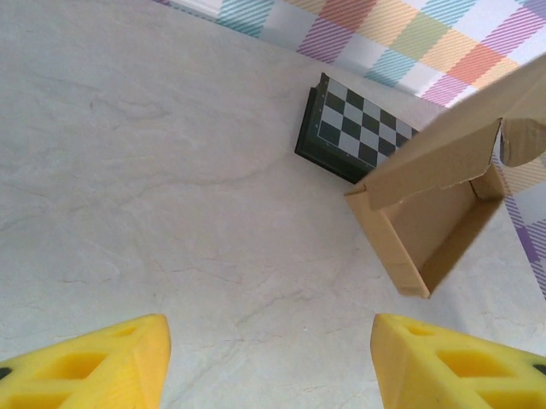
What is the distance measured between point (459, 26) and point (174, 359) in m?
0.78

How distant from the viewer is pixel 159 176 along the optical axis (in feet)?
1.43

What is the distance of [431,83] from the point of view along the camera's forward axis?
0.80 metres

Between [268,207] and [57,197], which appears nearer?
[57,197]

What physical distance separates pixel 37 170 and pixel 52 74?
146mm

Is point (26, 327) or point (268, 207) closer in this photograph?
point (26, 327)

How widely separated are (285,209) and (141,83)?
11.04 inches

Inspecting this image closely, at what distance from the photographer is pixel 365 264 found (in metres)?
0.52

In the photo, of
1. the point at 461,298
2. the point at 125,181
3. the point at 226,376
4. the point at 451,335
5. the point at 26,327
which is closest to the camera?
the point at 451,335

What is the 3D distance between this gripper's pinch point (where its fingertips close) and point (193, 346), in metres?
0.31

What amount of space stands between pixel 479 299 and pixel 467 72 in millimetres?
516

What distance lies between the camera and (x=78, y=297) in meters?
0.34

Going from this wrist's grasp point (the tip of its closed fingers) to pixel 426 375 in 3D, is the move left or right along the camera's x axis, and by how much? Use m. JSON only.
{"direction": "right", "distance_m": 0.029}

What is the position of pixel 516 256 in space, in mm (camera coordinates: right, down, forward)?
(535, 110, 713)

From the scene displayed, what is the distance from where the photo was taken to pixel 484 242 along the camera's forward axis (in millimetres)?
683

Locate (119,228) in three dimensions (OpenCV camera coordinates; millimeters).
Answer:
(-172, 27, 386)

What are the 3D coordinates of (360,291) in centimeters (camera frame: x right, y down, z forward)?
(13.7, 12.8, 49.5)

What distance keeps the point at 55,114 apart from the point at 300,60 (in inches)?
18.24

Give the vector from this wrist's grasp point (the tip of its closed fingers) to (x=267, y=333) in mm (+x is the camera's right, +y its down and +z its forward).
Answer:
(-2, 121, 315)

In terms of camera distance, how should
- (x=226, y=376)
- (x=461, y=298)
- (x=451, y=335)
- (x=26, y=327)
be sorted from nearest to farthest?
(x=451, y=335) → (x=26, y=327) → (x=226, y=376) → (x=461, y=298)

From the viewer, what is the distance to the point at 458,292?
0.59 metres

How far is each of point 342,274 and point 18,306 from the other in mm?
391

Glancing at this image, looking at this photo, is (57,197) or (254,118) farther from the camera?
(254,118)

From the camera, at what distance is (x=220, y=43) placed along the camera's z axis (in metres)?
0.60

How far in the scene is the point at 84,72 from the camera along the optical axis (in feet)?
1.49

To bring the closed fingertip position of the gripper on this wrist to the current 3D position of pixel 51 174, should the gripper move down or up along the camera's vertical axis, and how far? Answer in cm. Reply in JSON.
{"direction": "up", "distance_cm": 7.1}

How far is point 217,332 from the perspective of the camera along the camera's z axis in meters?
0.38
